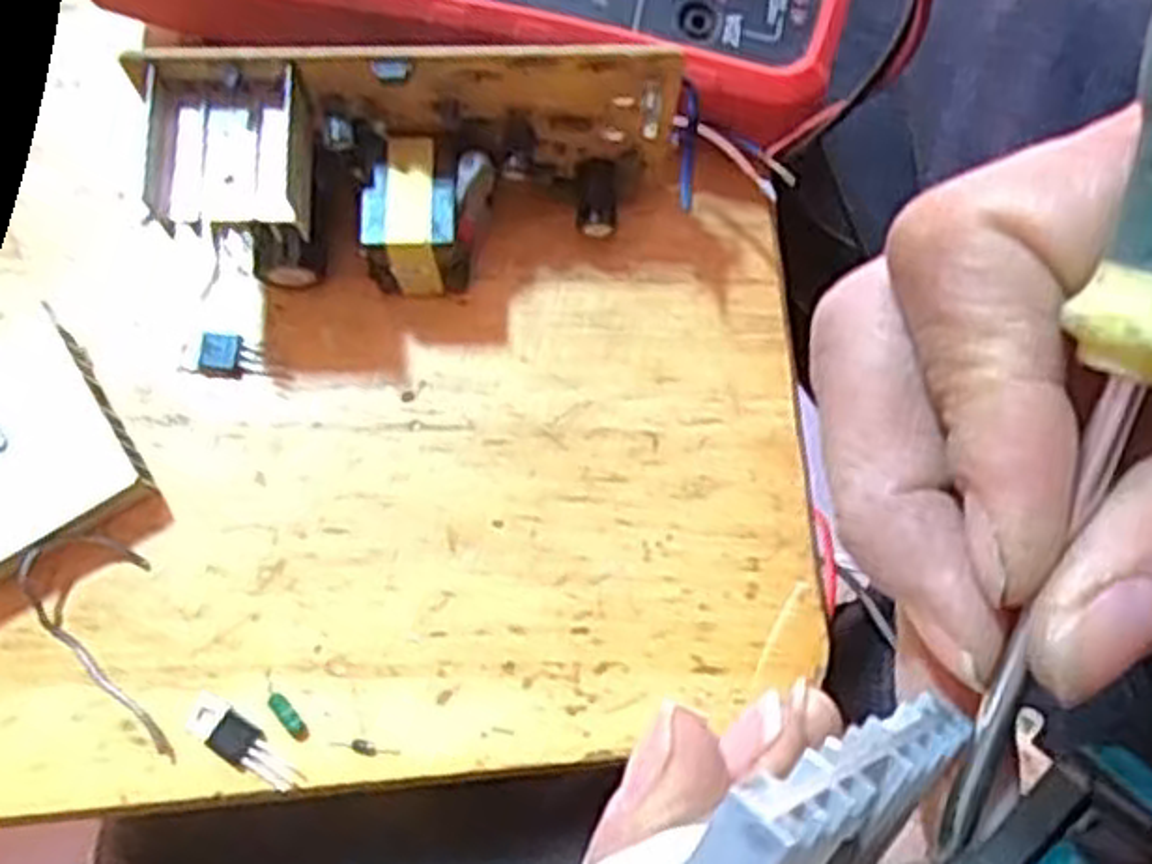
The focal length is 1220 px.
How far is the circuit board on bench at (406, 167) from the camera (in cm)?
28.1
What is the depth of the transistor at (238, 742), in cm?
28.5
